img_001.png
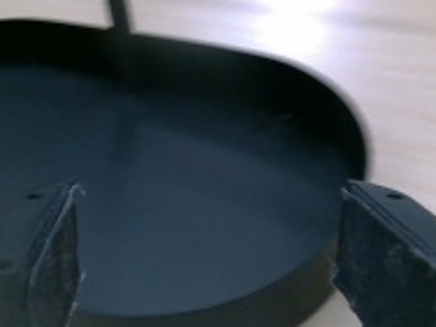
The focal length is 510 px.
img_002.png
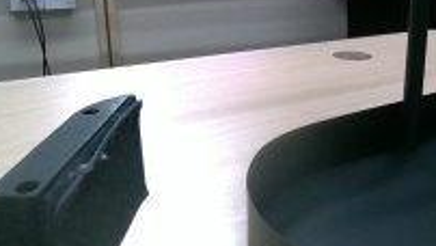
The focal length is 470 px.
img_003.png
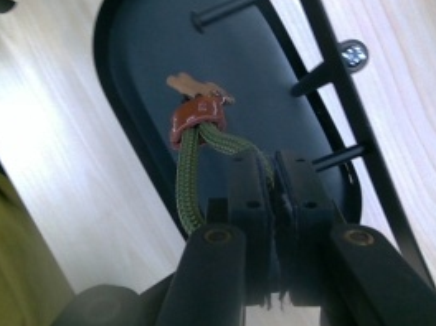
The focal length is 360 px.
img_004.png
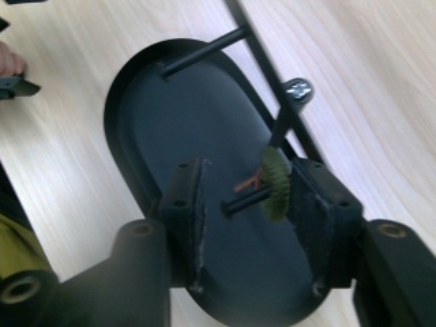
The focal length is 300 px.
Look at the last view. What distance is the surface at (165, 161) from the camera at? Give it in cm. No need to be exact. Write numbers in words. Thirty-two centimetres
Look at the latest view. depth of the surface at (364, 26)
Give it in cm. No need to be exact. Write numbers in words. Thirty centimetres
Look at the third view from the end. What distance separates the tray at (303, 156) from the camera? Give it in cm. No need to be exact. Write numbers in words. Twenty-seven centimetres
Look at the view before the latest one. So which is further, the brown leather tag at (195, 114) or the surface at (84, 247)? The surface at (84, 247)
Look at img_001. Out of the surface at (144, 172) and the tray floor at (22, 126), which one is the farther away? The tray floor at (22, 126)
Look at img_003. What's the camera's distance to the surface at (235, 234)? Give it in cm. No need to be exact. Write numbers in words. Seven centimetres
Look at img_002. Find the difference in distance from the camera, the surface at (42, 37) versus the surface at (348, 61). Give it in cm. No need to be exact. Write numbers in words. Eighty-five centimetres
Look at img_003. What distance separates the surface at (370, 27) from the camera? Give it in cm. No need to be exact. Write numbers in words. Twenty-nine centimetres
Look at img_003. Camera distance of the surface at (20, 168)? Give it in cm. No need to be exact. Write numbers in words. Thirty-four centimetres
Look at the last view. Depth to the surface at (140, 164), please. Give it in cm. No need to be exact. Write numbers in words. Thirty-two centimetres
